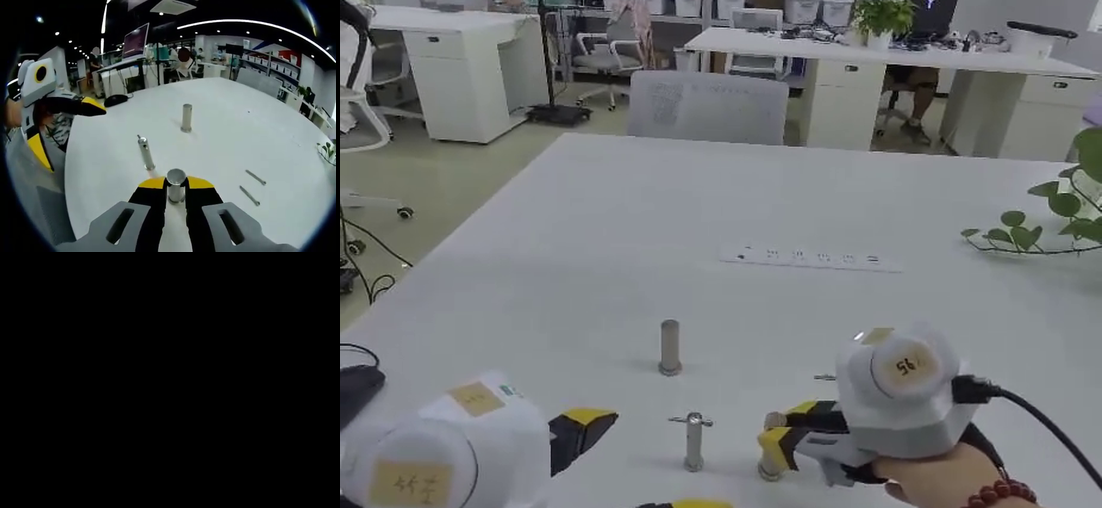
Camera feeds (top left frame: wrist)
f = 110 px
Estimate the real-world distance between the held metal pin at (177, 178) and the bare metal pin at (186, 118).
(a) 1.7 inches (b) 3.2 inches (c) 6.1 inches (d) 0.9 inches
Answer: (c) 6.1 inches
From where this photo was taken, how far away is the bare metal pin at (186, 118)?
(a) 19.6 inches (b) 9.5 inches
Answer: (b) 9.5 inches
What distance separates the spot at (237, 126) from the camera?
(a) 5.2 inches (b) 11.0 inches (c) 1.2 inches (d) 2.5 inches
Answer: (b) 11.0 inches
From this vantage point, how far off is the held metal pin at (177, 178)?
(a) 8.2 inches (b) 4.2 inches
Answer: (b) 4.2 inches
